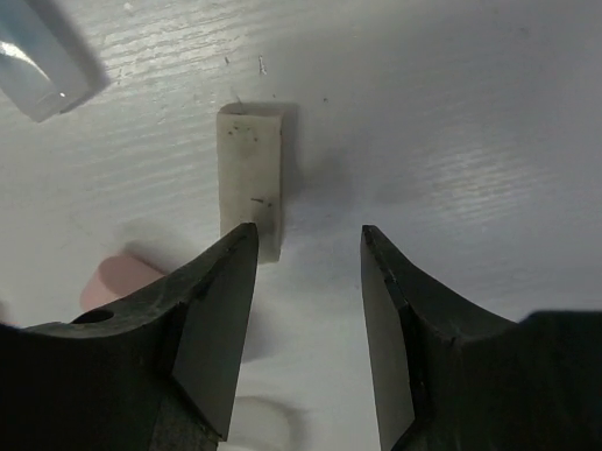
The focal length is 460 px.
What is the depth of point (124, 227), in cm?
16.7
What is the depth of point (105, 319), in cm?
7.3
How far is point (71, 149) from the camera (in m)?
0.156
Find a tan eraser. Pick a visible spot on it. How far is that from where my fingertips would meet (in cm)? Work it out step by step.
Where the fingertips would meet: at (306, 237), depth: about 14.9 cm
Tan eraser: at (250, 182), depth: about 14.5 cm
Ahead = object depth - fingertip depth = 14.5 - 14.9 = -0.4 cm
Right of the fingertips: about -1.8 cm
Down from the fingertips: about -1.8 cm
Distance = sqrt(ahead^2 + right^2 + down^2) = sqrt((-0.4)^2 + (-1.8)^2 + (-1.8)^2) = 2.6 cm
